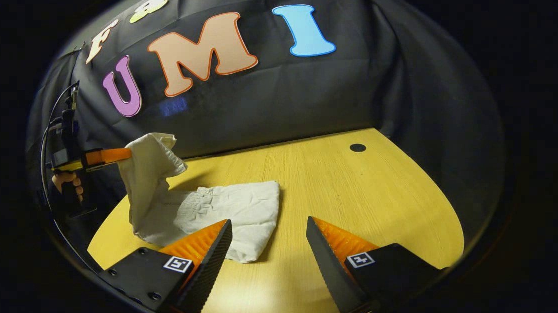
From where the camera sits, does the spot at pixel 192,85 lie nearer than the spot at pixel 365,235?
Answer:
no
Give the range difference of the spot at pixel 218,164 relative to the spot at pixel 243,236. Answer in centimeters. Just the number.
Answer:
35.6
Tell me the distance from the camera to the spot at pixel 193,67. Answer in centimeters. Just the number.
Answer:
43.0
